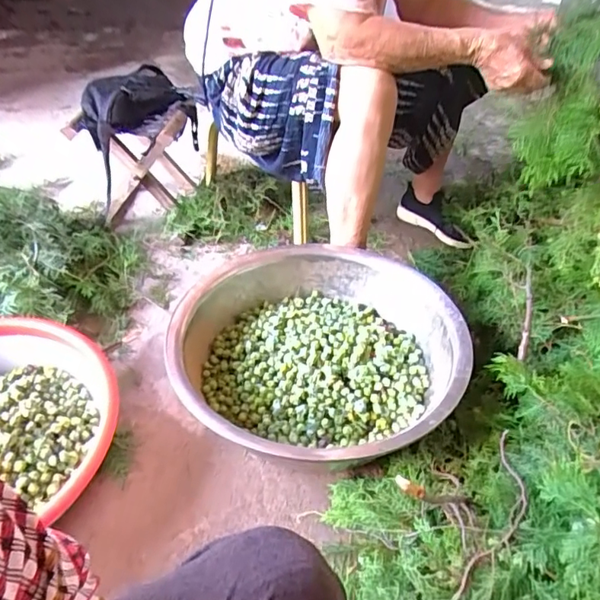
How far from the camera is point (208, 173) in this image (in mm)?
1217

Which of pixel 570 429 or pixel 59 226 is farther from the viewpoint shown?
pixel 59 226

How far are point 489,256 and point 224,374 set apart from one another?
536 mm

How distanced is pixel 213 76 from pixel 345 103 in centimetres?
27.1

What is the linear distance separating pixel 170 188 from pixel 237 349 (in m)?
0.586

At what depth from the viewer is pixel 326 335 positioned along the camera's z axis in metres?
0.852

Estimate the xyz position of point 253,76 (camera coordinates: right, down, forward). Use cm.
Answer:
(-8.3, -39.5, 89.3)

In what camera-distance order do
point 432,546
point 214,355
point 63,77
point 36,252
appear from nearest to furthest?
point 432,546
point 214,355
point 36,252
point 63,77

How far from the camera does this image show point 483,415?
0.741 metres

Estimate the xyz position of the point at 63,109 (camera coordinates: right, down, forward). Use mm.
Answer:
(-829, -669, 1773)

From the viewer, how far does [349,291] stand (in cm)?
96.0

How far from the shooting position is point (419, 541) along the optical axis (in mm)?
631

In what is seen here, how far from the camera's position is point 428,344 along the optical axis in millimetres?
876

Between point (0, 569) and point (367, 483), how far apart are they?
0.557m

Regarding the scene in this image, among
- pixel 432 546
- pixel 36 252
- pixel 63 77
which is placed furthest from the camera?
pixel 63 77

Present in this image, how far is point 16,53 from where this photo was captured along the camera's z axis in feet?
7.127

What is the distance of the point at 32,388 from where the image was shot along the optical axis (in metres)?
0.761

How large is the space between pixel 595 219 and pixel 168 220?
2.873ft

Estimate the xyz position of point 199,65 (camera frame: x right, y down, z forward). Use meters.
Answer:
(-0.197, -0.459, 0.988)

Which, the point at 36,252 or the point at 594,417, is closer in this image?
the point at 594,417

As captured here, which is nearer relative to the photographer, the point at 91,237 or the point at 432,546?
the point at 432,546

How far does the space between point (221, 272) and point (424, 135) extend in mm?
592

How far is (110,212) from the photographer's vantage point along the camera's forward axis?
1159 mm
